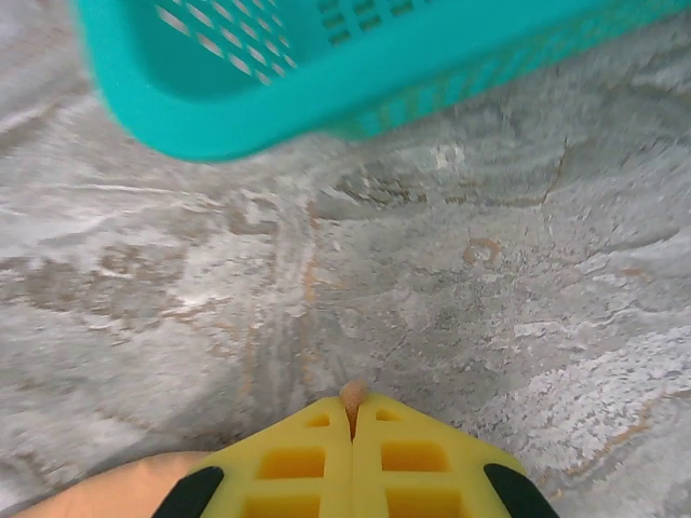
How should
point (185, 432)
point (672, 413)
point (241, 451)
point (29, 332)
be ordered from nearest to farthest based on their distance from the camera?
point (241, 451)
point (672, 413)
point (185, 432)
point (29, 332)

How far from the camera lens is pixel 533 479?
162 millimetres

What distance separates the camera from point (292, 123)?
0.282 feet

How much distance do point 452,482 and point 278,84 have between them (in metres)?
0.079

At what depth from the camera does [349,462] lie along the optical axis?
0.212 feet

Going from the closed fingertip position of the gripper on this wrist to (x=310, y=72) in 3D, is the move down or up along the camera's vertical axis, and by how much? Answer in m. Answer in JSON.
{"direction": "up", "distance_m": 0.074}

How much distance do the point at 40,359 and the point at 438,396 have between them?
0.204 meters

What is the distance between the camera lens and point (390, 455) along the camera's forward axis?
7.2 centimetres

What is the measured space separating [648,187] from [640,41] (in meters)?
0.059

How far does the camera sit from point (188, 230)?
0.675 ft

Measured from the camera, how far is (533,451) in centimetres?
16.3

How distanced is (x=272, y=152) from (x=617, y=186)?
0.484 feet

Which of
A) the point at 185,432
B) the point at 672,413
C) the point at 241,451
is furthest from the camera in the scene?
the point at 185,432

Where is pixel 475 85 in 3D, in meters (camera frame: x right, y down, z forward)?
(0.050, -0.068, 0.163)

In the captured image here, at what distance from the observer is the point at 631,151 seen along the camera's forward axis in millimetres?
165

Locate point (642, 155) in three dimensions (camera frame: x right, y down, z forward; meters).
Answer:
(0.116, -0.041, 0.164)

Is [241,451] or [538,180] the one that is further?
[538,180]

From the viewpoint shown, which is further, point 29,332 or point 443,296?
point 29,332

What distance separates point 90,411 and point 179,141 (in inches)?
7.20

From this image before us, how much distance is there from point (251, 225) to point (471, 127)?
0.354ft

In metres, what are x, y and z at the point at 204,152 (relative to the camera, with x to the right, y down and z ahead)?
(-0.030, -0.022, 0.088)

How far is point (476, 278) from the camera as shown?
0.570ft

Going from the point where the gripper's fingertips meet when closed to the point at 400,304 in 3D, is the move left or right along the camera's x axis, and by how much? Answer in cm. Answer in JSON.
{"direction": "right", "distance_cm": 2.2}

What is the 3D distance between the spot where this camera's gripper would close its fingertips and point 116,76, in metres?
0.093

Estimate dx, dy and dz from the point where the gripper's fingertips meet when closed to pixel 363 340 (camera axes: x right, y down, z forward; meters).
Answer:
(0.006, 0.000, 0.089)

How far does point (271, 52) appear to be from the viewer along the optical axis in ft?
0.541

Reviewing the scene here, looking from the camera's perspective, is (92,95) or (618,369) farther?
(92,95)
